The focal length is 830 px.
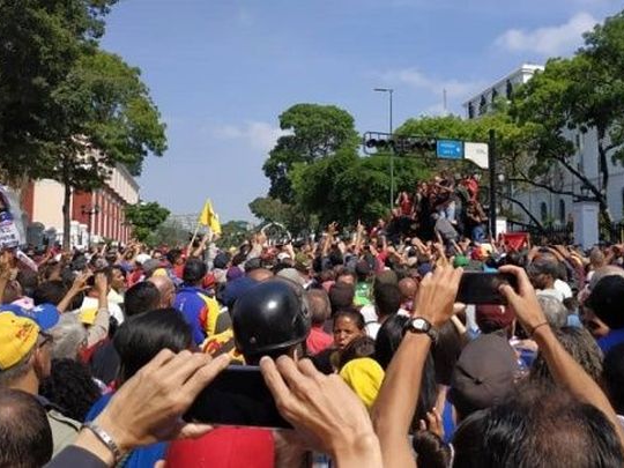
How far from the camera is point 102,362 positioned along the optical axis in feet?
16.3

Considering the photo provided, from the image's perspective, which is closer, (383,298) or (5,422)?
(5,422)

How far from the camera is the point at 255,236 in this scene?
44.1ft

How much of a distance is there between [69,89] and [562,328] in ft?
66.9

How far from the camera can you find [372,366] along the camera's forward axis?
3.91 m

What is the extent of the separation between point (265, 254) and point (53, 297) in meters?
6.39

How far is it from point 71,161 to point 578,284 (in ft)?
82.2

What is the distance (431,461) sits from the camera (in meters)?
3.01

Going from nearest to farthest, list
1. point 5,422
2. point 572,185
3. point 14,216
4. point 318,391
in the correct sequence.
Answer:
point 318,391, point 5,422, point 14,216, point 572,185

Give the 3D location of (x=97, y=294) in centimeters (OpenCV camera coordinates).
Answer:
(-183, 51, 712)

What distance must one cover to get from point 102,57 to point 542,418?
1727 inches

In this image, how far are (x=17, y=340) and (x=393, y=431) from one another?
7.53ft

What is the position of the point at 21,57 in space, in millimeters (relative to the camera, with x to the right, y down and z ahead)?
(-7122, -4333, 20430)

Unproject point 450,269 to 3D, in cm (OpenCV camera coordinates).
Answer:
(41, 11, 243)

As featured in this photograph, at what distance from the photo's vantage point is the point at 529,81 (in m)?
37.2

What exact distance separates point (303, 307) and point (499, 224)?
2360cm

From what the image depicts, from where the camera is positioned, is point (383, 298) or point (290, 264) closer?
point (383, 298)

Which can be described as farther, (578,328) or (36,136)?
(36,136)

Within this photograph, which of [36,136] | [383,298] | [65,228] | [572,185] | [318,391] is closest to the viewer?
[318,391]

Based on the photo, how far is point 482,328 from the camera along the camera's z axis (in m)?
4.48

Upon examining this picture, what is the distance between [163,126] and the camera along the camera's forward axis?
47.9 meters

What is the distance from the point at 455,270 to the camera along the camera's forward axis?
244cm

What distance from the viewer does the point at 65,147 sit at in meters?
26.2
